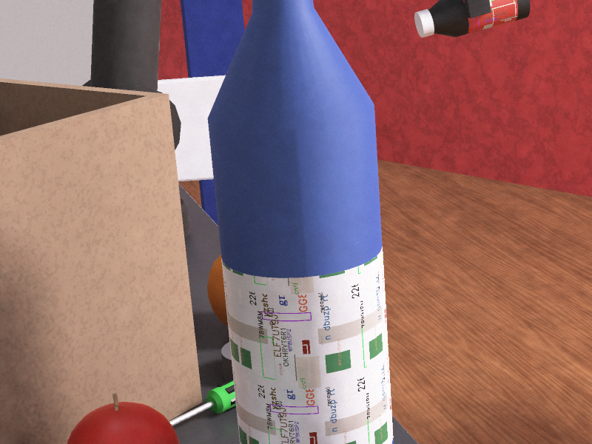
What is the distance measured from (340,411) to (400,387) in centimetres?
227.9

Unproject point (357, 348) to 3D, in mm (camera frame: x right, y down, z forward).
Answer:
(32, 67, 619)

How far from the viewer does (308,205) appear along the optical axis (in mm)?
587

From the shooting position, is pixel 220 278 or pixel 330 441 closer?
pixel 330 441

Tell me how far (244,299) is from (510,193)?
151.62 inches

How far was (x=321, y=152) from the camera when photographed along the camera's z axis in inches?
22.89

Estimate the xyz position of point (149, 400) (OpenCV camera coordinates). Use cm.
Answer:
(-9.8, 11.9, 78.2)

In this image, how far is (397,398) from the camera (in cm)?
281.3

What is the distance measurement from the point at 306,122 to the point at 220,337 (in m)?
0.388

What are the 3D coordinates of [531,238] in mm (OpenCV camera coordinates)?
(777, 55, 3863)

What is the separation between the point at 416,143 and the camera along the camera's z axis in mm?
4817

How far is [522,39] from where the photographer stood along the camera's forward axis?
4298mm

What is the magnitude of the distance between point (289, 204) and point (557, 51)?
3783mm

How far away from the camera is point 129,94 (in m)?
0.767

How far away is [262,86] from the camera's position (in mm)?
582

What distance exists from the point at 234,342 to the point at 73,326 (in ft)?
0.438

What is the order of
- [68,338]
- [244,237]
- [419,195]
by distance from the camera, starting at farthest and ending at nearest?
[419,195], [68,338], [244,237]

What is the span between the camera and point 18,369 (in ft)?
2.274

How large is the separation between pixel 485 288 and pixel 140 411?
112.46 inches

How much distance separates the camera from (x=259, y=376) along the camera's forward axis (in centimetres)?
62.5

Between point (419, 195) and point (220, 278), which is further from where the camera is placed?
point (419, 195)

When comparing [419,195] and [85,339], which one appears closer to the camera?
[85,339]

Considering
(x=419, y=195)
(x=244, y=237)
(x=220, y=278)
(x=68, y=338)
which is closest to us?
(x=244, y=237)
